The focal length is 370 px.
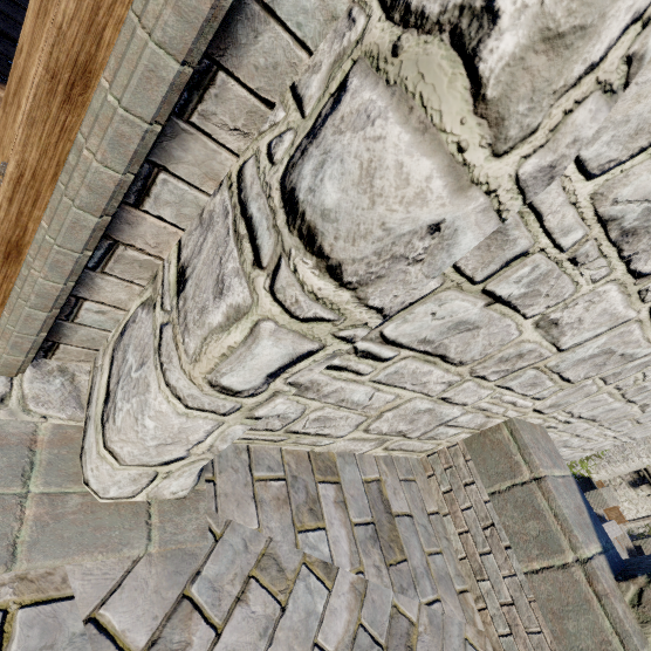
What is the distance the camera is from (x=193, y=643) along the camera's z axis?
1654mm

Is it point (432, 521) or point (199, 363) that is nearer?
point (199, 363)

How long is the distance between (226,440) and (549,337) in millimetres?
1882

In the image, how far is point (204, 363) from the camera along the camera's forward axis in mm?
1185

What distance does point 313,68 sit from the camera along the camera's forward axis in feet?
3.59

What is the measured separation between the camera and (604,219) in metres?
1.46

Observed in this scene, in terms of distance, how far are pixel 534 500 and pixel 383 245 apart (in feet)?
10.8

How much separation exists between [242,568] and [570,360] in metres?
2.46

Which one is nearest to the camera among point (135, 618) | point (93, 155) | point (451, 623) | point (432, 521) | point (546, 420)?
point (93, 155)

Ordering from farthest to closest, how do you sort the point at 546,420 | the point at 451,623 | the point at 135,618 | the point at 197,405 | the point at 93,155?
the point at 546,420, the point at 451,623, the point at 135,618, the point at 197,405, the point at 93,155

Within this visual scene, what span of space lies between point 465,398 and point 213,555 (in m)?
1.94

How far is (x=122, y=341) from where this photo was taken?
1675 mm

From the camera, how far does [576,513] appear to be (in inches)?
127

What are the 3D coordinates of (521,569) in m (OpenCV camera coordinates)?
(1.62, 2.04, 3.13)

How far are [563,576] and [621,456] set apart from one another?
3615 cm

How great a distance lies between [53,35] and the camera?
984 millimetres

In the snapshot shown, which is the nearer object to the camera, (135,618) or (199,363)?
(199,363)

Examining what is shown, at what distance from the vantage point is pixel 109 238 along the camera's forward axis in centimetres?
142

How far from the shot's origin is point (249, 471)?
2.39m

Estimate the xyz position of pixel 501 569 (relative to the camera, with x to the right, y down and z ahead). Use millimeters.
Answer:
(1505, 2103, 3221)

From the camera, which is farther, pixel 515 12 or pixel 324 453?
pixel 324 453

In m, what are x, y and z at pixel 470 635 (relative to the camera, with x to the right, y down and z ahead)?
(1.17, 2.52, 3.02)

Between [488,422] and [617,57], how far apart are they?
3.19 metres
